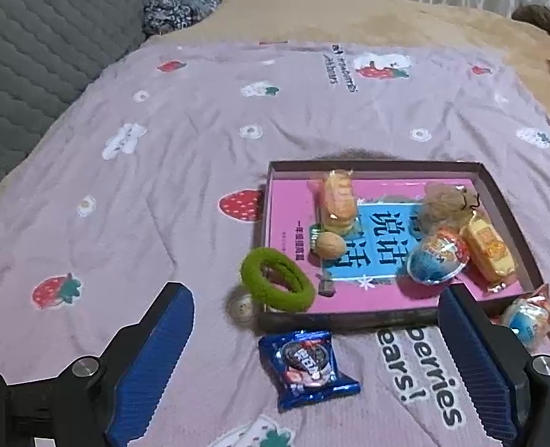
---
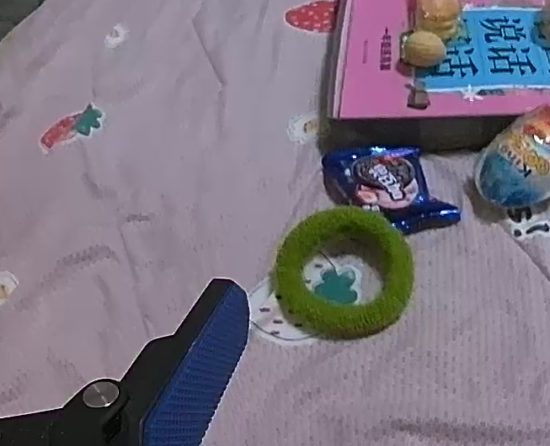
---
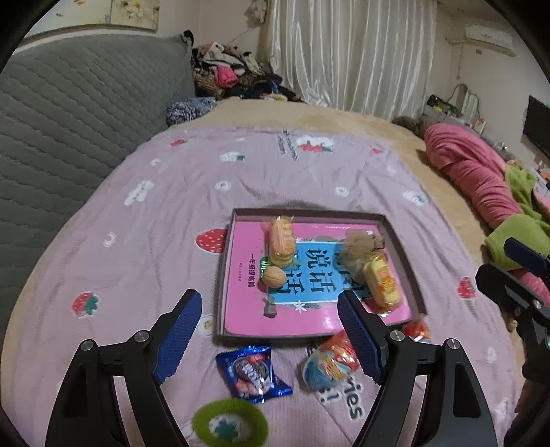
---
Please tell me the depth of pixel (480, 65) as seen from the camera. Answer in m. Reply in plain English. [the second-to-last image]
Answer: In camera coordinates, pixel (480, 65) has a depth of 0.39m.
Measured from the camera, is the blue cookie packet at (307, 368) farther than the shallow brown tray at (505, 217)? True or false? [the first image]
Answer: false
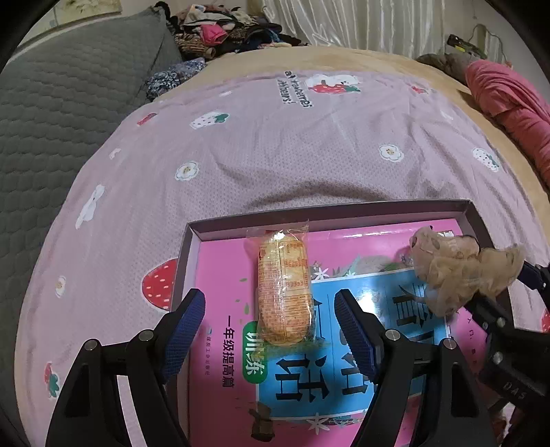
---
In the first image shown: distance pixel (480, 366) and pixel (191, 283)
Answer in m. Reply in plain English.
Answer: The distance from pixel (480, 366) to pixel (191, 283) is 0.35m.
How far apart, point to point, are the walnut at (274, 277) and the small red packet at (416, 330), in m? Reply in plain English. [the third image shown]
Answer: The straight-line distance between the walnut at (274, 277) and the small red packet at (416, 330) is 0.21m.
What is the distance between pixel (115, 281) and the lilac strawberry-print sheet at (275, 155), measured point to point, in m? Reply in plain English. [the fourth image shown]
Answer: Taking depth into account, pixel (115, 281) and the lilac strawberry-print sheet at (275, 155) are 0.24m apart.
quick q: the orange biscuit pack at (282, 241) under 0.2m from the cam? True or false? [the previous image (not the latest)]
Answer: false
